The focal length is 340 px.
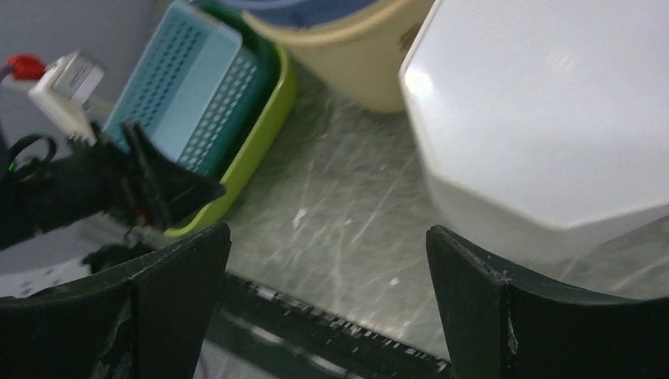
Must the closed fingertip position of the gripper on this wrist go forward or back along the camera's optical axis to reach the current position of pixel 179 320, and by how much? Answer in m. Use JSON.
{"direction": "back", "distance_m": 0.046}

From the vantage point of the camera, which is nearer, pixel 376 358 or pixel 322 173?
pixel 376 358

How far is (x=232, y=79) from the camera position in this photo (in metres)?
0.48

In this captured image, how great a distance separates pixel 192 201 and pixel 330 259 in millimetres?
231

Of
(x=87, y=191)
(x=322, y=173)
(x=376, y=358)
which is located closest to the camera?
(x=87, y=191)

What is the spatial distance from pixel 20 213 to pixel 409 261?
400 millimetres

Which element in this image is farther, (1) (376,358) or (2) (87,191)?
(1) (376,358)

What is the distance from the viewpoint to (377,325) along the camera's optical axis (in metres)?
0.47

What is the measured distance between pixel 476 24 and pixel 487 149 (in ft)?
0.23

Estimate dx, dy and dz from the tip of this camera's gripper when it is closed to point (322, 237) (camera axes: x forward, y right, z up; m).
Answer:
(0.367, -0.022, -0.056)

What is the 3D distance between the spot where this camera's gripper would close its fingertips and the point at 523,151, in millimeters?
99

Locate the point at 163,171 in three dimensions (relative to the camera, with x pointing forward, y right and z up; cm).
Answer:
(31.0, -16.1, 1.5)

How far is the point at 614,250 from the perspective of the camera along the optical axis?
374 mm

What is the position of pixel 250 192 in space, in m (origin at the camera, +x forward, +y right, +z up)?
(0.582, -0.153, -0.007)

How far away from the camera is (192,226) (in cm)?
52.6

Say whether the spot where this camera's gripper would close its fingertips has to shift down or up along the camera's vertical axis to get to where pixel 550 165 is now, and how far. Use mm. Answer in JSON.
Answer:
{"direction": "up", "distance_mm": 29}

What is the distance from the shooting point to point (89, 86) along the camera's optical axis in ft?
0.95

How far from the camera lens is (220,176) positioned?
55.5 cm

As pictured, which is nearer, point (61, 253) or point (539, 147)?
point (539, 147)

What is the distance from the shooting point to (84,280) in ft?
0.28

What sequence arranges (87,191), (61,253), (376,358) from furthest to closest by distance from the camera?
(61,253) → (376,358) → (87,191)

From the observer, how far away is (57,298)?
6.7cm

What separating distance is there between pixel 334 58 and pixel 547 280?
0.903 ft

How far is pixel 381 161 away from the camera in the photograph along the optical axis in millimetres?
496

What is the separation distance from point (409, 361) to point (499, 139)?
14.63 inches

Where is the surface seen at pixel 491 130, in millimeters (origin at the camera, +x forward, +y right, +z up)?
(167, 74, 28)

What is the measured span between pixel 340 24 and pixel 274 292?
41.1cm
